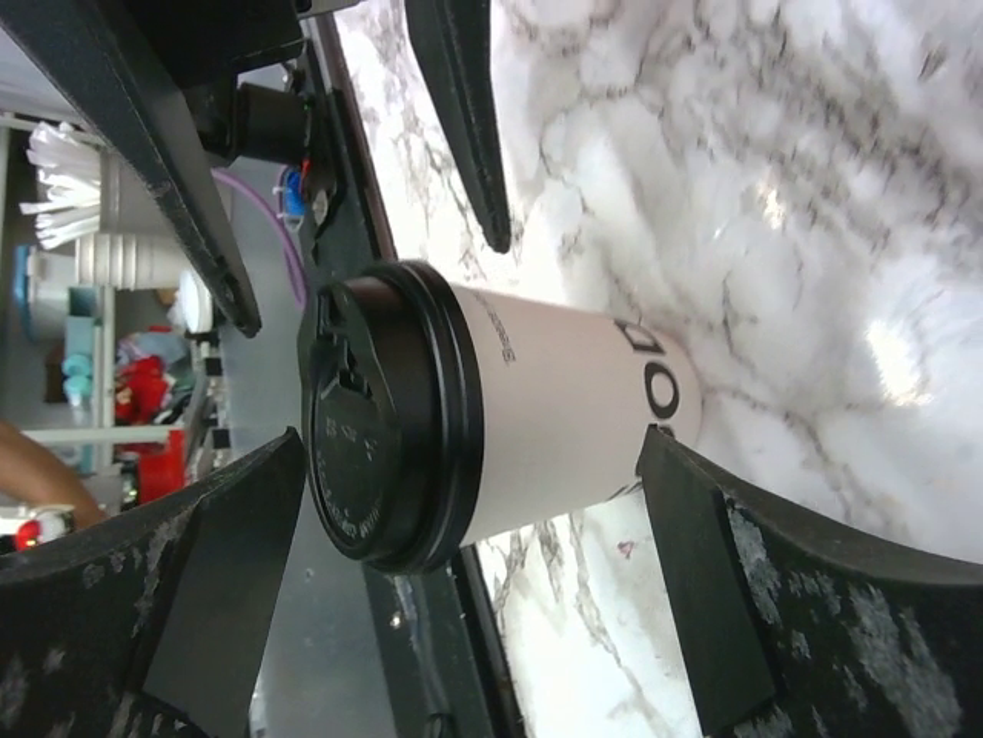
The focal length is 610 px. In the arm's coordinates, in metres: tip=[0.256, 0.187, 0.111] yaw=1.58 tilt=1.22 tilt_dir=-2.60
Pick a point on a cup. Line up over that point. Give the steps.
Cup: pixel (507, 415)
Going straight down, the gripper lands at: (471, 451)
Offset right in the picture ≈ 0.005 m
Offset up in the picture ≈ 0.009 m
Picture right, in the arm's axes = (cos(yaw), sin(yaw)) = (cos(1.58), sin(1.58)) = (-0.009, 1.000)
Picture up, in the arm's axes = (-sin(yaw), cos(yaw)) = (-1.000, -0.009)
Move = offset right * picture right + offset up * picture up = 0.005 * (-0.009, 1.000) + 0.009 * (-1.000, -0.009) = (-0.009, 0.005) m
New position = tip + move = (0.256, 0.187) + (-0.009, 0.005) = (0.247, 0.192) m
Distance to move = sqrt((-0.009)^2 + 0.005^2) = 0.010 m
Lined up already (within 0.02 m)? 0.010 < 0.02, so yes
